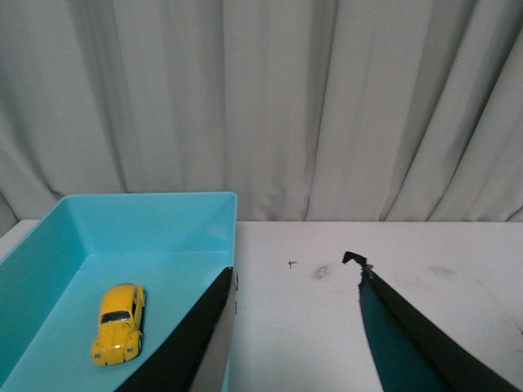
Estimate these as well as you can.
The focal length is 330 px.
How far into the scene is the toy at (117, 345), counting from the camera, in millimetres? 331 millimetres
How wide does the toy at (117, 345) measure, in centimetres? 4.4 centimetres
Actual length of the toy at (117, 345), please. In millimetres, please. 86 millimetres
